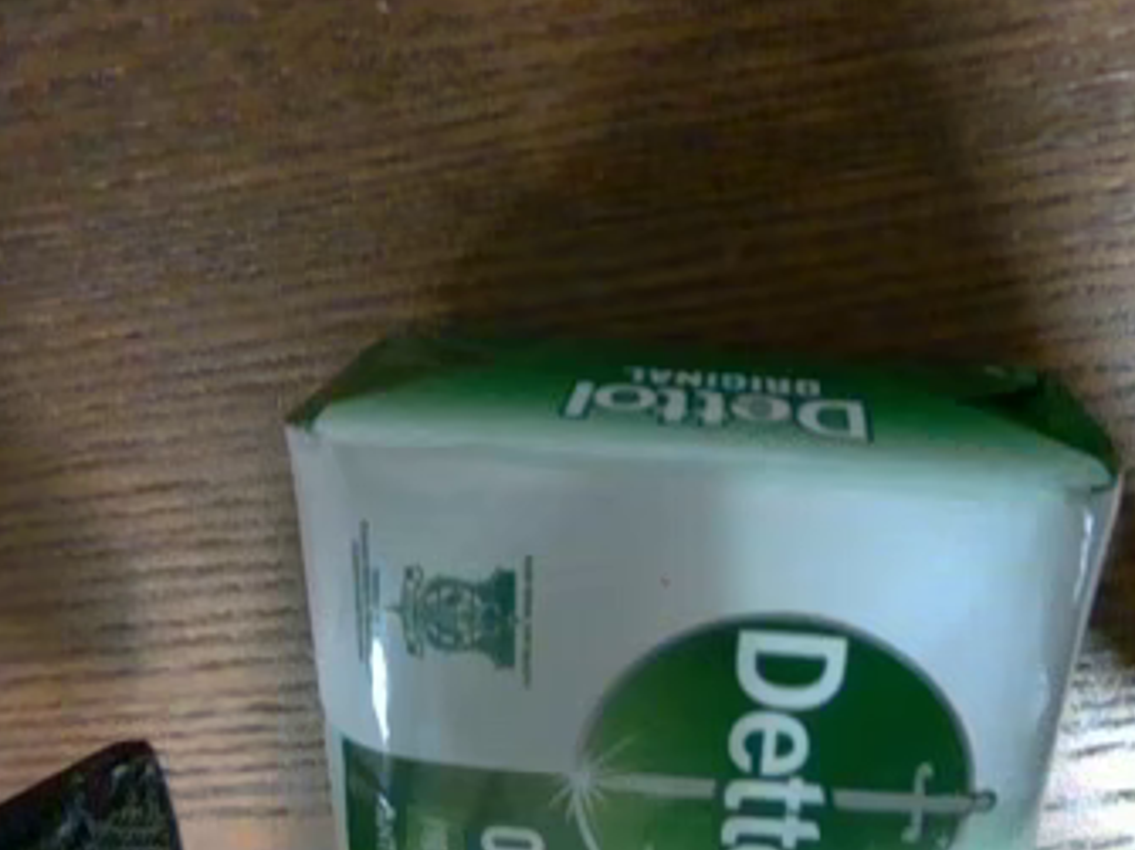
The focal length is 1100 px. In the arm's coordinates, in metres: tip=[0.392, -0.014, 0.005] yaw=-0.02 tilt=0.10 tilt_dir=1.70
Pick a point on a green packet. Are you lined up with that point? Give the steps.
Green packet: pixel (699, 577)
Where the gripper would land: (699, 806)
Offset right in the picture ≈ 0.000 m
Offset up in the picture ≈ 0.029 m
Picture right, in the arm's axes = (cos(yaw), sin(yaw)) = (cos(-0.02), sin(-0.02)) = (1.000, -0.020)
Picture up, in the arm's axes = (-sin(yaw), cos(yaw)) = (0.020, 1.000)
Move = offset right × picture right + offset up × picture up = 0.000 × (1.000, -0.020) + 0.029 × (0.020, 1.000) = (0.001, 0.029) m
New position = tip + move = (0.392, -0.014) + (0.001, 0.029) = (0.393, 0.015) m
Length of the move = √(0.001² + 0.029²) = 0.029 m
Lined up (within 0.02 m)? 0.029 ≥ 0.02, so no
